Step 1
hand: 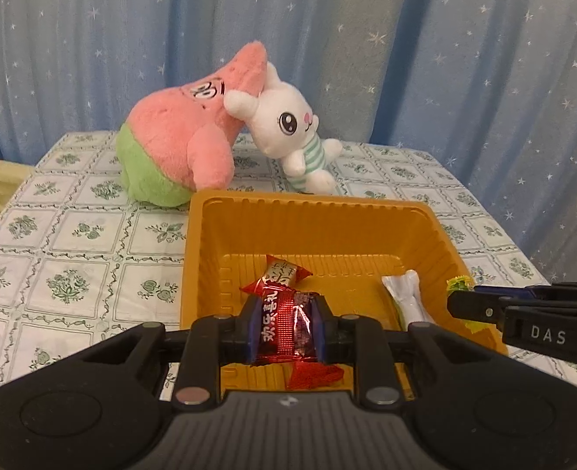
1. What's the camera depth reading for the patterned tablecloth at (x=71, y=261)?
11.8 in.
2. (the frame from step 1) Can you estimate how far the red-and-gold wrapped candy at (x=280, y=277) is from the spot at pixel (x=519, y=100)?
30.3 in.
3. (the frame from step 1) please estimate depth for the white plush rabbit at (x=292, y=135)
15.7 in.
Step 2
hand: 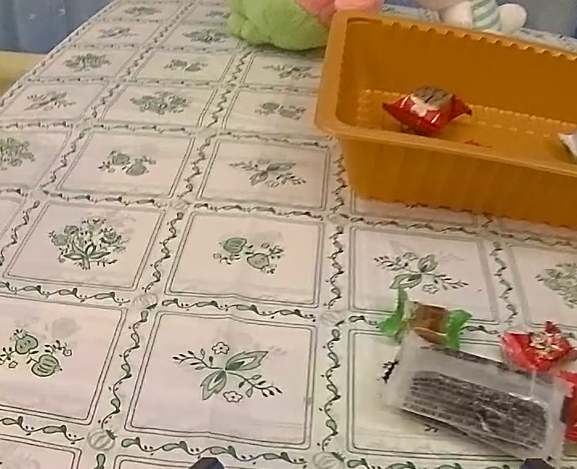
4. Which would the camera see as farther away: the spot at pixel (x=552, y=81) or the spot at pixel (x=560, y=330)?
The spot at pixel (x=552, y=81).
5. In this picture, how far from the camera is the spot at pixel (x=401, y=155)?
14.0 in.
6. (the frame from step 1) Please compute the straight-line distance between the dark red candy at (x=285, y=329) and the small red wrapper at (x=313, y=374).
5.2 in.
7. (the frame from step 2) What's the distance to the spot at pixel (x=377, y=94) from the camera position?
20.1 in.
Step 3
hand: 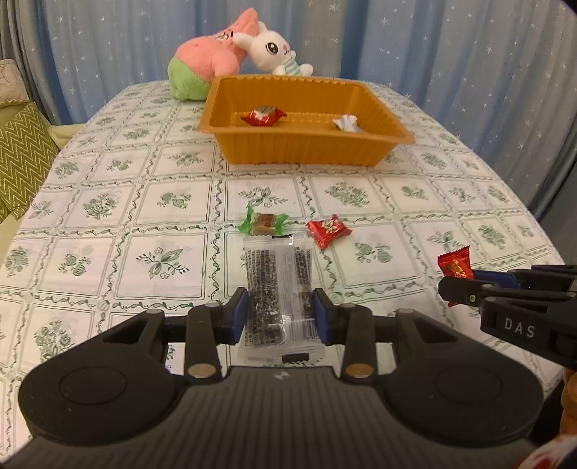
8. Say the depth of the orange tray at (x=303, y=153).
13.1 in.
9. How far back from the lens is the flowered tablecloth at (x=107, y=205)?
10.8 in.
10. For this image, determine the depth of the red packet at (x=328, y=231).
10.0 in.
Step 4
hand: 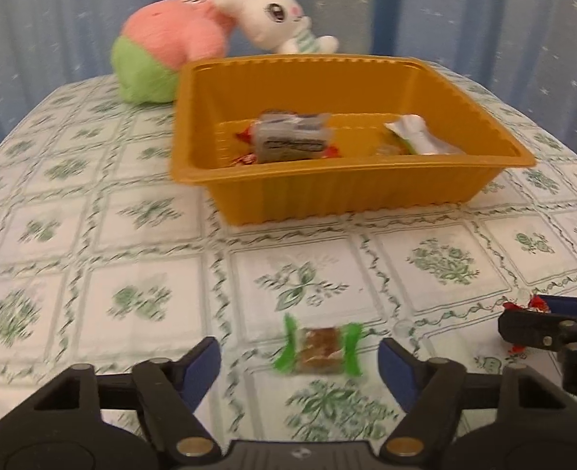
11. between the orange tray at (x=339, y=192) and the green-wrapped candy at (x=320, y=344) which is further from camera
The orange tray.
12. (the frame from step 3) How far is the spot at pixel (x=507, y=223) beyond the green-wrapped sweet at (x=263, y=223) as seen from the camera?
2.0 in.
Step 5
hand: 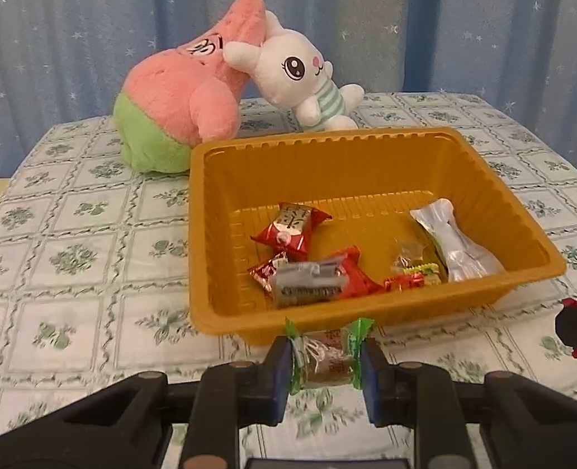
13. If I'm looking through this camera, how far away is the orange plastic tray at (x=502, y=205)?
13.1 in.
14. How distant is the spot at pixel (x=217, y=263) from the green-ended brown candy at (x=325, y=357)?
6.7 in.
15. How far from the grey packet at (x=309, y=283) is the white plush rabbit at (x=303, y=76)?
12.4 in.
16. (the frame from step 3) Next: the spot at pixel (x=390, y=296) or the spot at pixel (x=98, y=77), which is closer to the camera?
The spot at pixel (x=390, y=296).
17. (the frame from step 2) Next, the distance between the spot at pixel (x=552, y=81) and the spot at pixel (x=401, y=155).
9.2 in.
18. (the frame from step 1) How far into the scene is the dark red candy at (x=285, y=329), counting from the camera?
5.5 in.
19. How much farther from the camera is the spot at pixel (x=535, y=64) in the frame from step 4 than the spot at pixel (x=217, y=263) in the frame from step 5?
14.7 in.
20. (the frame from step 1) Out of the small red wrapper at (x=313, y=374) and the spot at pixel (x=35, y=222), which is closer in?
The small red wrapper at (x=313, y=374).
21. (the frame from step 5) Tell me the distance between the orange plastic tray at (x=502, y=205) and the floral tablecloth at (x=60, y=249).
16.6 in.
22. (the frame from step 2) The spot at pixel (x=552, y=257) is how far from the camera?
14.3 in.
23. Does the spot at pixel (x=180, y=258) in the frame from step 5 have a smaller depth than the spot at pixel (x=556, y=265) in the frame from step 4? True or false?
False.
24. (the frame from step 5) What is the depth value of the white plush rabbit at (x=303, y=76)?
18.5 in.
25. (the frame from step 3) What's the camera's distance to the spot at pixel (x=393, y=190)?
13.0 in.
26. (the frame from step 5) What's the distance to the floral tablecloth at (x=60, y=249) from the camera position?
14.9 in.
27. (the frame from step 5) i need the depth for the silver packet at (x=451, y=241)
13.6 in.
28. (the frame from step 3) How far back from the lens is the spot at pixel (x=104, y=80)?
31.6 in.
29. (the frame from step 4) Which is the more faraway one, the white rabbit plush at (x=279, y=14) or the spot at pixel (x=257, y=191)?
The white rabbit plush at (x=279, y=14).
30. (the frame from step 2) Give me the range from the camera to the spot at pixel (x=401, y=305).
11.9 in.
